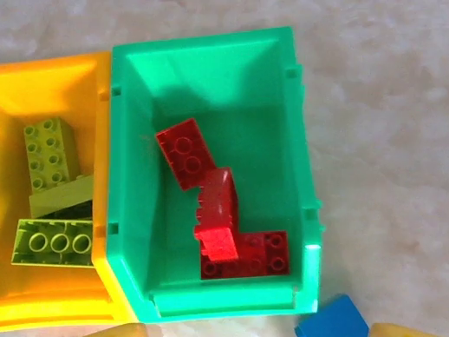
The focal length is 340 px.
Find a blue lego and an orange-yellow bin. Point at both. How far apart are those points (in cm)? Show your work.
Blue lego: pixel (332, 329), depth ≈ 22.0 cm
Orange-yellow bin: pixel (48, 308), depth ≈ 23.0 cm
Difference across the image ≈ 19.1 cm
Depth difference = 23.0 - 22.0 = 1.0 cm
Straight-line distance = √(difference across the image² + depth difference²) = √(19.1² + 1.0²) = 19.1 cm
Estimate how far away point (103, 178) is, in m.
0.21
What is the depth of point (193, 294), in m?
0.22
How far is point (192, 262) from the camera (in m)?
0.27
